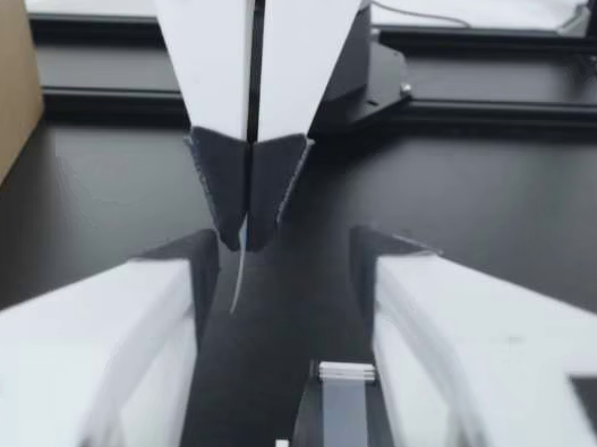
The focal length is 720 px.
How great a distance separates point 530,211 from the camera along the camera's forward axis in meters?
0.534

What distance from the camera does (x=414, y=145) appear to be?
60.1 cm

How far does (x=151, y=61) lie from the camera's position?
0.707 m

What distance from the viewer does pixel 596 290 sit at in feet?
1.540

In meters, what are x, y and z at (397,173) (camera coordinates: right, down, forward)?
(0.077, -0.039, 0.569)

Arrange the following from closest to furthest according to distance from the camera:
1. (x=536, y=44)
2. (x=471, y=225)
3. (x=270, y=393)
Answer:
(x=270, y=393), (x=471, y=225), (x=536, y=44)

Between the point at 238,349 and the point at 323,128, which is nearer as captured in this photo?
the point at 238,349

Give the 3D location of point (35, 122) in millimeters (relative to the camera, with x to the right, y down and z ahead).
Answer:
(-221, -85, 605)

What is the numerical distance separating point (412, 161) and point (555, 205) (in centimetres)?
11.5

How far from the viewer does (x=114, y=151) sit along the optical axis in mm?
582

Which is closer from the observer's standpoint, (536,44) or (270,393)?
(270,393)

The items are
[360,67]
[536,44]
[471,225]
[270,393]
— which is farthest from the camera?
[536,44]

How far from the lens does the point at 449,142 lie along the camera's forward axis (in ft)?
1.995

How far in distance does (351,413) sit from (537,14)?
0.634 metres

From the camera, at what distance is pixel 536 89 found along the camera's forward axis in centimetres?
68.5

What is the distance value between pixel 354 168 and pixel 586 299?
0.659 ft

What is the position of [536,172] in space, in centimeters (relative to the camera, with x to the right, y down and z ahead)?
(18.9, -4.1, 57.4)

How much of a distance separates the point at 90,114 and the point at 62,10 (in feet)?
0.792

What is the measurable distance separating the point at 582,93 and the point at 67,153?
0.470m

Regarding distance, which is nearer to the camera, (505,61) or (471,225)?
(471,225)

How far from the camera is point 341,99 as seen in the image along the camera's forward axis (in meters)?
0.615

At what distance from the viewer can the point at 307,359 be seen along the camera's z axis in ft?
1.371

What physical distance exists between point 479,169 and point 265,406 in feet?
0.932
